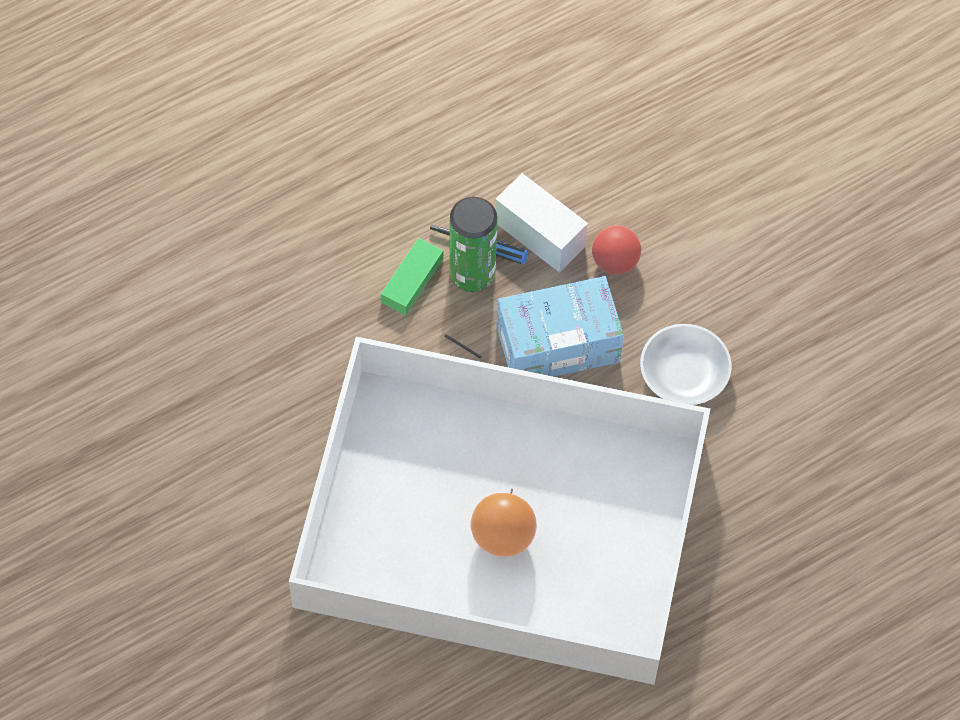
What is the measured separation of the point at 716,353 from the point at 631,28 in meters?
0.458

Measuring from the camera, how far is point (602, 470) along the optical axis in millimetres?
2936

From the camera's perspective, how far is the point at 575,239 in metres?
3.022

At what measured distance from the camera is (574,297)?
2.961 metres

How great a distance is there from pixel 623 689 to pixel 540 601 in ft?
0.436

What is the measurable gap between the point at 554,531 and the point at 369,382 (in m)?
0.276

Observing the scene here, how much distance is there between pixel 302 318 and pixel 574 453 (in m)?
0.353

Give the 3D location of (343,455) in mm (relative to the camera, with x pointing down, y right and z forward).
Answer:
(107, -152, 2941)

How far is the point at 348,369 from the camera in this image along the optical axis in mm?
2909

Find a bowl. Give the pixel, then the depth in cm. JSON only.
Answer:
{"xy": [686, 364], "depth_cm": 299.6}

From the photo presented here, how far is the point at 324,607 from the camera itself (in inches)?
111.77

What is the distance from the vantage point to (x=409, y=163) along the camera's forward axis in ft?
10.225

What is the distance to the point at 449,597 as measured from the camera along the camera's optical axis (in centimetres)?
286.5

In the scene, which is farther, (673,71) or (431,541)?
(673,71)

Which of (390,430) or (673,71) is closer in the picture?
(390,430)

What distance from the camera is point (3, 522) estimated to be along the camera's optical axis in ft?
9.521

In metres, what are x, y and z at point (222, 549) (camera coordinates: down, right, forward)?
(0.208, -0.282, 2.891)

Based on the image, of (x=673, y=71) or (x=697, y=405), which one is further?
(x=673, y=71)
